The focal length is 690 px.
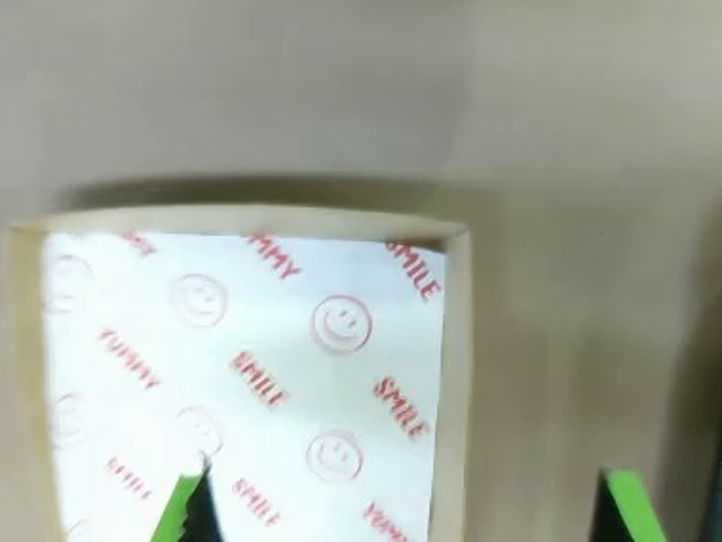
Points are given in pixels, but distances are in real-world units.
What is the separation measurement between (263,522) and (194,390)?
0.162 feet

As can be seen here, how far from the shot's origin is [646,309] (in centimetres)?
18.1

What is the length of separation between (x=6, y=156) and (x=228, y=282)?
0.09 meters

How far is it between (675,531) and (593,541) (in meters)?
0.08

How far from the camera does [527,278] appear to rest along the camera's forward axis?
18.6 cm

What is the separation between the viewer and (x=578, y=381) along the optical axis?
0.19 meters

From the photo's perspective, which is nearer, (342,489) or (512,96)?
(512,96)

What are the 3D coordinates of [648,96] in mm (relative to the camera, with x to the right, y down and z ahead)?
(77, -48, 170)

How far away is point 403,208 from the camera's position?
189 millimetres

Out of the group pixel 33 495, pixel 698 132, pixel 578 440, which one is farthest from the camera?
pixel 33 495

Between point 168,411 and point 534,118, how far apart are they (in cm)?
14.2

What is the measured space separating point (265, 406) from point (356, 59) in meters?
0.10

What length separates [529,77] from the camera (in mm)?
175

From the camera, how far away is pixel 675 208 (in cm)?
17.5

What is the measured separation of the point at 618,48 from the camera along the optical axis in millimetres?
170

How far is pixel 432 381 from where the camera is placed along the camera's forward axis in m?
0.20

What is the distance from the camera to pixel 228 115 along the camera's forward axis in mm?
190

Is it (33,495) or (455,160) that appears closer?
(455,160)

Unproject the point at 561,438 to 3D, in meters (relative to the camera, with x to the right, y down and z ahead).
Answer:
(0.059, 0.049, 0.193)

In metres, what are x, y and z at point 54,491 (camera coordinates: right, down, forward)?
(-0.113, 0.079, 0.226)

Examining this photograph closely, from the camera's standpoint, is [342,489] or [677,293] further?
[342,489]

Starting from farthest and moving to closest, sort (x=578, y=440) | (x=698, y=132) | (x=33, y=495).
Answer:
1. (x=33, y=495)
2. (x=578, y=440)
3. (x=698, y=132)

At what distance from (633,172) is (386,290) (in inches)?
2.98
